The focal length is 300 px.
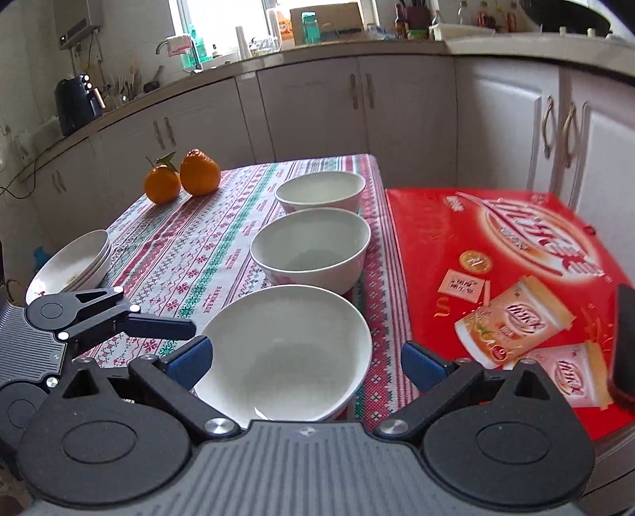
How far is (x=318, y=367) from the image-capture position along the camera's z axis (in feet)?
0.673

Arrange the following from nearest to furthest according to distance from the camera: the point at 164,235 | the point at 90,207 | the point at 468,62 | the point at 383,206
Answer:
the point at 383,206 < the point at 164,235 < the point at 468,62 < the point at 90,207

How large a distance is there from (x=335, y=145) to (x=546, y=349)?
1081mm

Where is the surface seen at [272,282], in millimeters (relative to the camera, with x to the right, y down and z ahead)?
(-31, 8, 256)

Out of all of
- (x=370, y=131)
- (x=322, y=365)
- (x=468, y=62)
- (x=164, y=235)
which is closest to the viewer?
(x=322, y=365)

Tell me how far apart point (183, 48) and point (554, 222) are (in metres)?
1.652

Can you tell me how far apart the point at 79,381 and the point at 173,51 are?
1.642m

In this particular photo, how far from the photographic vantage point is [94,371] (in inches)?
2.70

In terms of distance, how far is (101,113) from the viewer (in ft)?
3.568

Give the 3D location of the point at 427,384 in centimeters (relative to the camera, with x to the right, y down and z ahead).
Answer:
(4.6, 4.3, 10.1)

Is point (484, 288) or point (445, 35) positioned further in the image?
point (445, 35)

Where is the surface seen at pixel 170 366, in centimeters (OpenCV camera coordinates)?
(-4.9, 3.3, 9.4)

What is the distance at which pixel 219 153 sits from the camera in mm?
1147

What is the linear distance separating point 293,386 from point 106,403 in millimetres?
159

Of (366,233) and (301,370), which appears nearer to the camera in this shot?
(301,370)

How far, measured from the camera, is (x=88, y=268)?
1.047ft

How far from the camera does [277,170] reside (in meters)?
0.593

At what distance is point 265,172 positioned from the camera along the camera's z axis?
598 millimetres

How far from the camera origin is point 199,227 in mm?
445

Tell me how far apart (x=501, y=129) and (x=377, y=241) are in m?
0.684

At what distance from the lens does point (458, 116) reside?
0.945 meters

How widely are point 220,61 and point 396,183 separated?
1160 mm

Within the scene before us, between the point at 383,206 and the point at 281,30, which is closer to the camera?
the point at 383,206
